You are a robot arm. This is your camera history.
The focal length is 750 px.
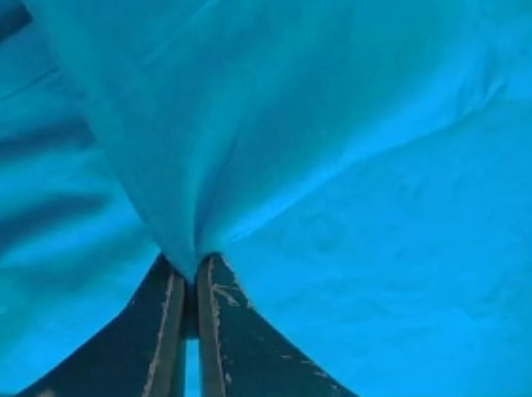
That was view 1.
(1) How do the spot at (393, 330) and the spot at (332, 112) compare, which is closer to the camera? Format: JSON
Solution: {"result": "spot at (332, 112)"}
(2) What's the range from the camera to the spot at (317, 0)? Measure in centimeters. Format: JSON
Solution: {"result_cm": 23.5}
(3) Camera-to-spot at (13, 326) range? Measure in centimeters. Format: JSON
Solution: {"result_cm": 22.4}
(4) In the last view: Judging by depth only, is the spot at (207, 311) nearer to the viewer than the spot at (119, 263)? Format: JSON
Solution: {"result": true}
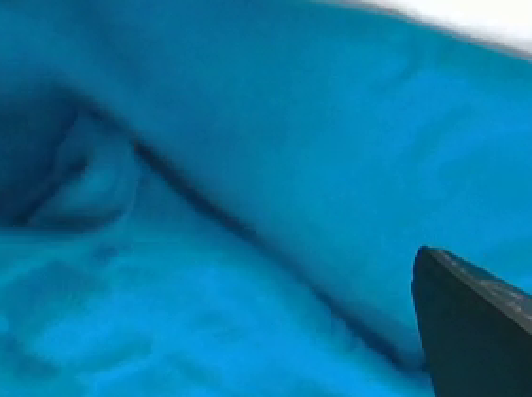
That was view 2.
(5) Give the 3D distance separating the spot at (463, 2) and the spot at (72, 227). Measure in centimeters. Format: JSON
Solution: {"result_cm": 10.6}
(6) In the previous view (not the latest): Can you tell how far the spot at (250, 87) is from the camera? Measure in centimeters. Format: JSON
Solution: {"result_cm": 21.0}
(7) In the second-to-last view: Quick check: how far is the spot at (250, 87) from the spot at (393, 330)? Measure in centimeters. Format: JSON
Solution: {"result_cm": 21.0}
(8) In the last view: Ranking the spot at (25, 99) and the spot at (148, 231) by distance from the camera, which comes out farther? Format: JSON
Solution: {"result": "spot at (148, 231)"}
